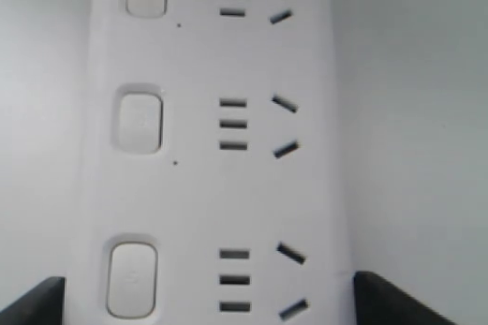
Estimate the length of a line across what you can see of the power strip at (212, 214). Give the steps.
True size ≈ 6.2 cm
Endpoints: (80, 214), (345, 214)
Apparent size = 345 - 80 = 265 px
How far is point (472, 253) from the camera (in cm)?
14.5
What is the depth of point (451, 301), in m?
0.140
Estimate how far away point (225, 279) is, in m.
0.102
